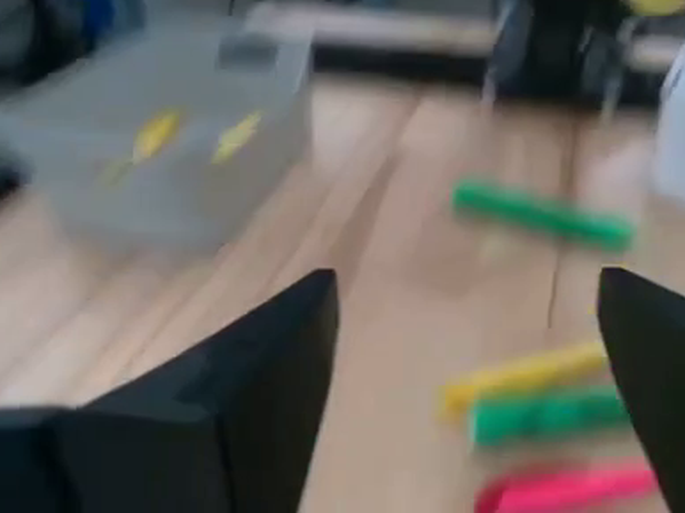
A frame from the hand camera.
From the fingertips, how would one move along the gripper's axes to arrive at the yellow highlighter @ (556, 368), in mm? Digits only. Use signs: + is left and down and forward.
[-55, 118, 138]

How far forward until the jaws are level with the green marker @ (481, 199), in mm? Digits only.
270

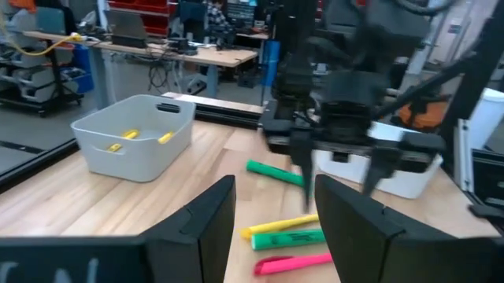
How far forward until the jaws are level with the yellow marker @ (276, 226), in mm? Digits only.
188

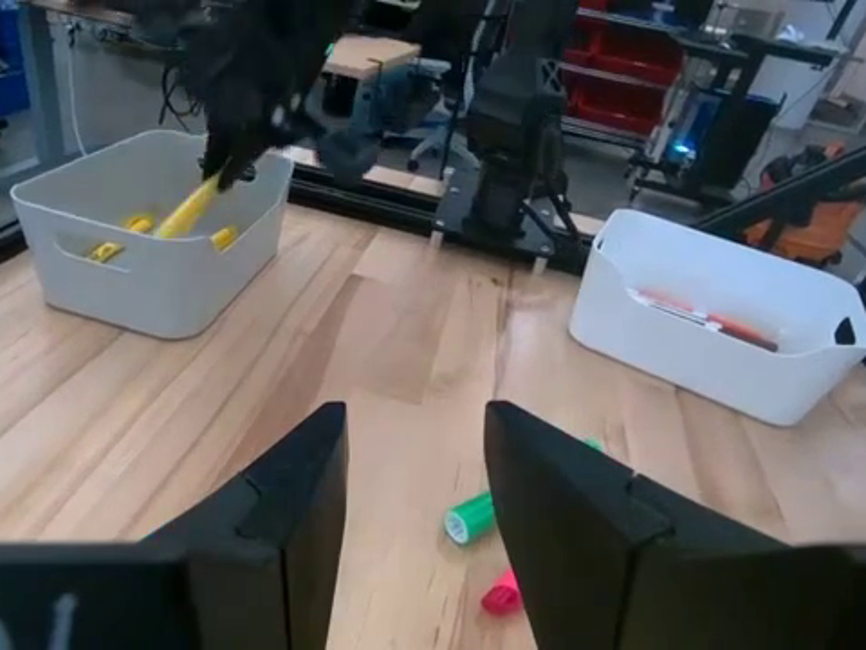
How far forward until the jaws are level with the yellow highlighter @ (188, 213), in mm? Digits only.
341

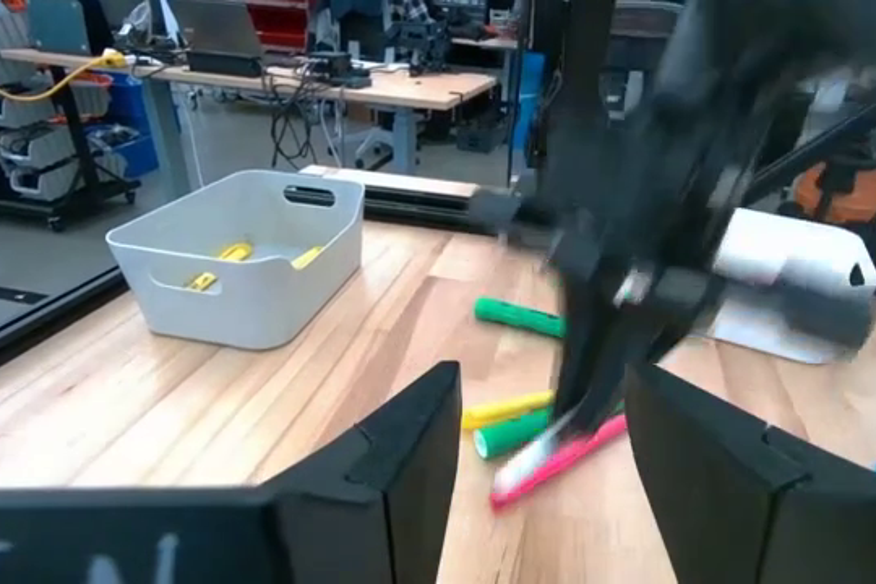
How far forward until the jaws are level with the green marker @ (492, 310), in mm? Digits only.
334

